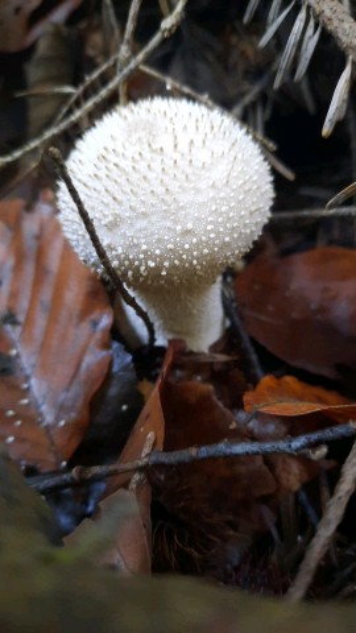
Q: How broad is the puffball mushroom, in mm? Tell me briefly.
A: The puffball mushroom: about 42 millimetres.
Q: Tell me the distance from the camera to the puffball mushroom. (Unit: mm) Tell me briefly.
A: Close to 201 millimetres.
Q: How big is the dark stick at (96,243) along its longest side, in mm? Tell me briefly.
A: Best guess, 39 millimetres.
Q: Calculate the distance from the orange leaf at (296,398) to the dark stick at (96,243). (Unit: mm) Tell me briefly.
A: It comes to 52 millimetres.
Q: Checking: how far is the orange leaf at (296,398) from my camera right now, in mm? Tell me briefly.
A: It's about 215 millimetres away.
